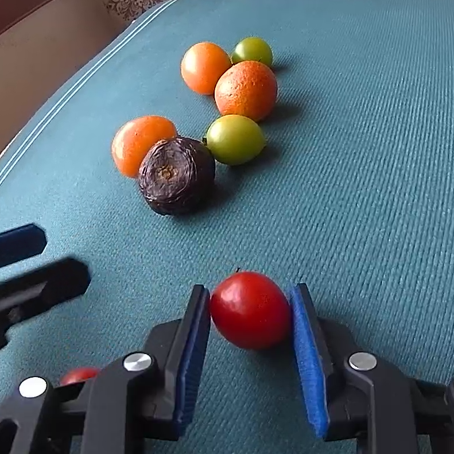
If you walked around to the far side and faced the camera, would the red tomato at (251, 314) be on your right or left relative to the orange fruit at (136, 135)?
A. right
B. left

B

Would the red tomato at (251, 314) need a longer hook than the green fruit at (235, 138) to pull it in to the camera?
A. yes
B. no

B

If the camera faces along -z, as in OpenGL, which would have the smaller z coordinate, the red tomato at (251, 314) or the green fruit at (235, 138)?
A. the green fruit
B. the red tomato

A

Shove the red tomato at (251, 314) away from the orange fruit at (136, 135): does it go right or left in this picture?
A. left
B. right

B

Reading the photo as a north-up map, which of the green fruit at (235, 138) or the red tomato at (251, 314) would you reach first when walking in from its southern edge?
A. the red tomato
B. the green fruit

A

